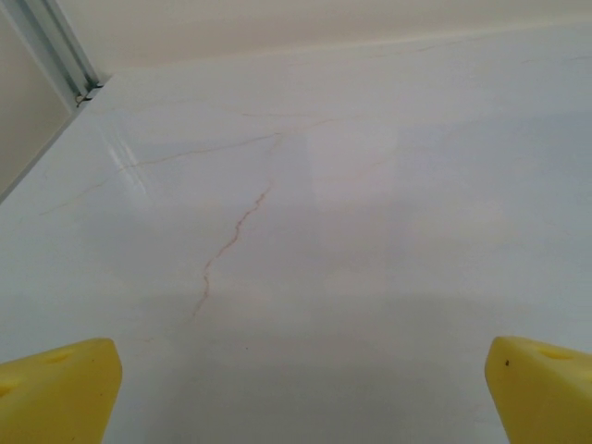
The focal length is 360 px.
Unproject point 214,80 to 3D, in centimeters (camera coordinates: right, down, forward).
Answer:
(-8.4, -14.1, 36.8)

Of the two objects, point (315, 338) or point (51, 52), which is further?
point (51, 52)

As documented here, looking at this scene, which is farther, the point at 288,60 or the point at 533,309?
the point at 288,60

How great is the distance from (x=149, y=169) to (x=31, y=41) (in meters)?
0.258

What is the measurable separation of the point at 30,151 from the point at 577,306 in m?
0.477

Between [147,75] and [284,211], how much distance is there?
28.0cm

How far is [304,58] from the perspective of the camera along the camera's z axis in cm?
37.7

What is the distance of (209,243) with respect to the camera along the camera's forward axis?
21.8cm

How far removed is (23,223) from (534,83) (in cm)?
40.2

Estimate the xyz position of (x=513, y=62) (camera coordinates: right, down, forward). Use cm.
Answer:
(19.1, -13.9, 31.8)

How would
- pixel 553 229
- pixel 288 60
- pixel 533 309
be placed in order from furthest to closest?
pixel 288 60, pixel 553 229, pixel 533 309

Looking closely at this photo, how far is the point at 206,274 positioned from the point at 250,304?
1.34 inches

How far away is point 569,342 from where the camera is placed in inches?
6.05

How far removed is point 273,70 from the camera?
0.366m

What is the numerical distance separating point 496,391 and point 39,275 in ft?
0.797

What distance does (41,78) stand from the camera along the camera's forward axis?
40.7cm

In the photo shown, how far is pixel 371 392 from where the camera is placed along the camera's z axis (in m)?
0.150

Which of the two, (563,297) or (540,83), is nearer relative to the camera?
(563,297)

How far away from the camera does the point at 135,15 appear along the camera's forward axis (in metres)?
0.398

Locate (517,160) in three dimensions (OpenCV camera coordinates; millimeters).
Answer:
(143, -38, 233)

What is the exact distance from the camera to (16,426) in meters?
0.063

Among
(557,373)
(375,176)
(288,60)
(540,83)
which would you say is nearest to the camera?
(557,373)

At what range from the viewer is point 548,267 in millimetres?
178
